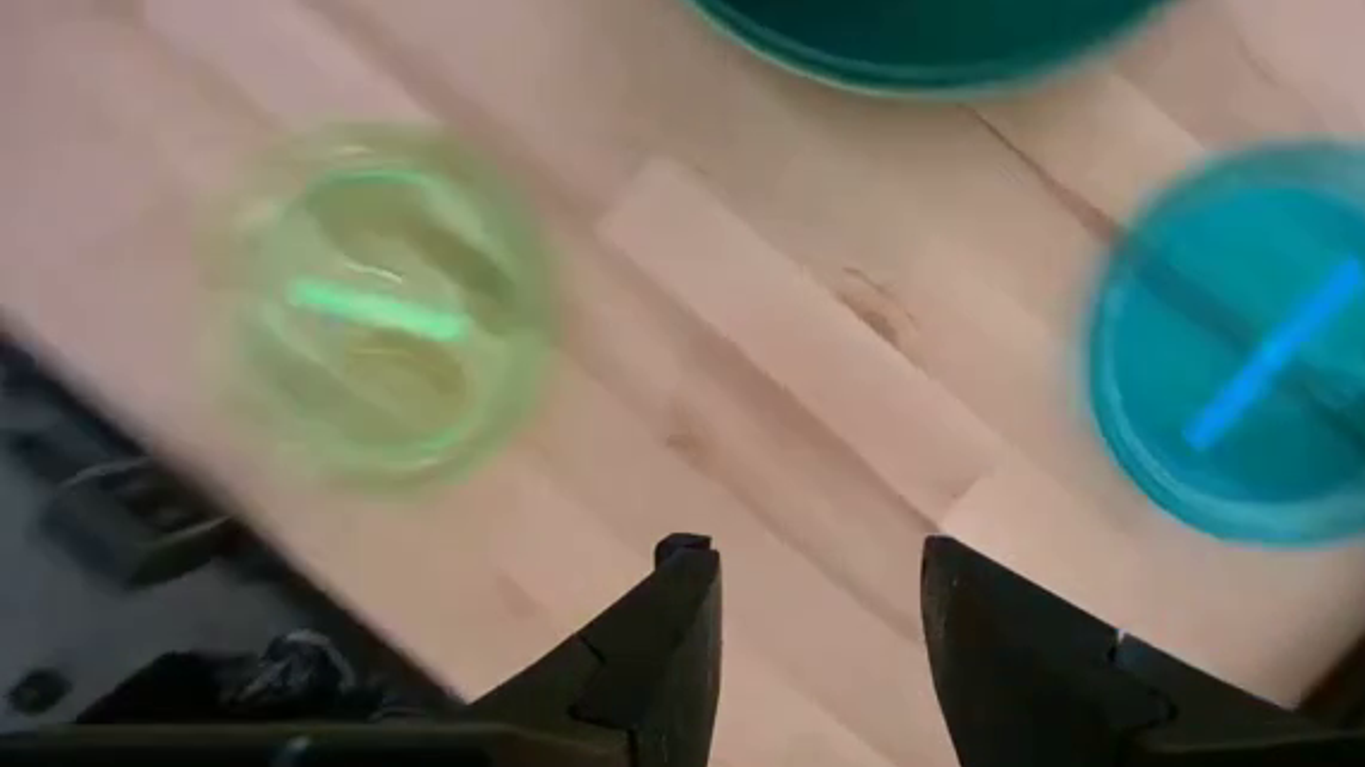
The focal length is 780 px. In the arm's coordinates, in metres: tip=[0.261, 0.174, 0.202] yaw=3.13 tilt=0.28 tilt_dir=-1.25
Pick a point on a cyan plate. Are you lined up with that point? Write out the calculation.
Cyan plate: pixel (1294, 345)
Going straight down, the gripper lands at: (839, 421)
Offset right in the image ~ 0.192 m
Offset up in the image ~ 0.033 m
Image right, in the arm's axes = (cos(yaw), sin(yaw)) = (cos(3.13), sin(3.13)) = (-1.000, 0.012)
Image up, in the arm's axes = (-sin(yaw), cos(yaw)) = (-0.012, -1.000)
Move = offset right * image right + offset up * image up = 0.192 * (-1.000, 0.012) + 0.033 * (-0.012, -1.000) = (-0.192, -0.031) m
Goal = tip + move = (0.261, 0.174) + (-0.192, -0.031) = (0.069, 0.143) m
Length of the move = sqrt((-0.192)**2 + (-0.031)**2) = 0.194 m
Lined up (within 0.02 m)? 0.194 >= 0.02, so no
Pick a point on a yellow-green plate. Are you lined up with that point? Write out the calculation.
Yellow-green plate: pixel (371, 299)
Going straight down, the gripper lands at: (839, 421)
Offset right in the image ~ -0.206 m
Offset up in the image ~ 0.054 m
Image right, in the arm's axes = (cos(yaw), sin(yaw)) = (cos(3.13), sin(3.13)) = (-1.000, 0.012)
Image up, in the arm's axes = (-sin(yaw), cos(yaw)) = (-0.012, -1.000)
Move = offset right * image right + offset up * image up = -0.206 * (-1.000, 0.012) + 0.054 * (-0.012, -1.000) = (0.205, -0.056) m
Goal = tip + move = (0.261, 0.174) + (0.205, -0.056) = (0.466, 0.118) m
Length of the move = sqrt(0.205**2 + (-0.056)**2) = 0.213 m
Lined up (within 0.02 m)? 0.213 >= 0.02, so no
